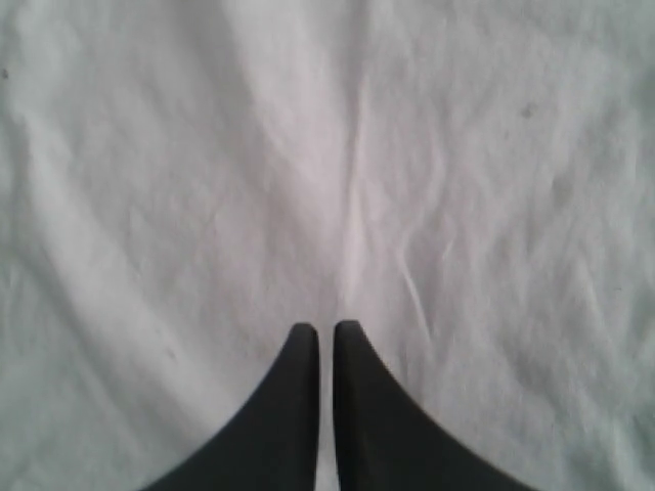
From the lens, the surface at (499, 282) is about 18.8 centimeters away.
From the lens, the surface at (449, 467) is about 6.4 centimeters away.
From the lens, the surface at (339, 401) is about 9.3 centimeters away.
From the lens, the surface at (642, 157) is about 17.9 centimeters away.
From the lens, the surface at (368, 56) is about 19.1 centimeters away.
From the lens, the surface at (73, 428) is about 21.6 centimeters away.
